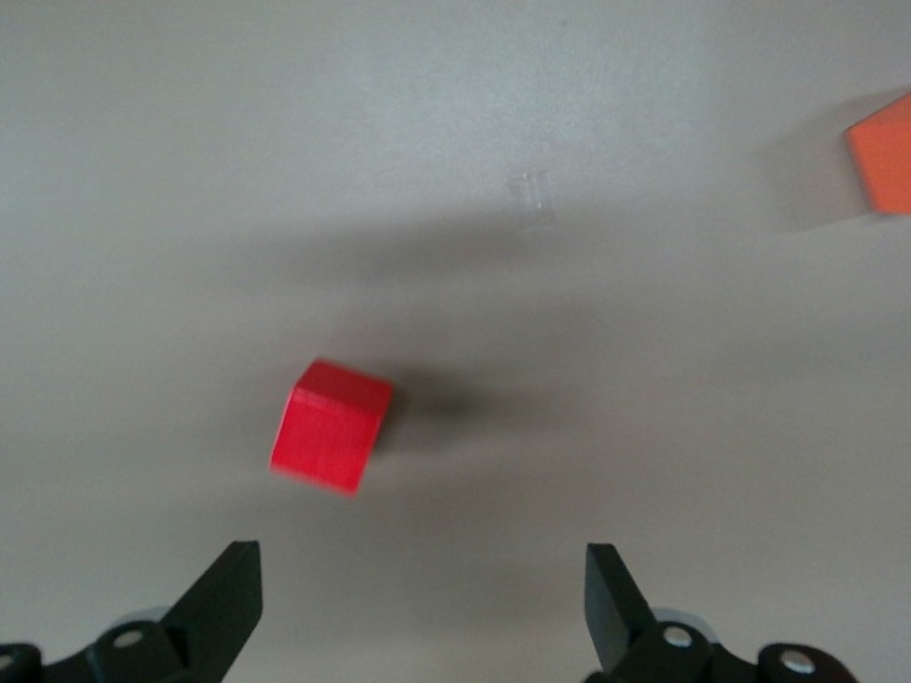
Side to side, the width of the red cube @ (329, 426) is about 5.1 cm.
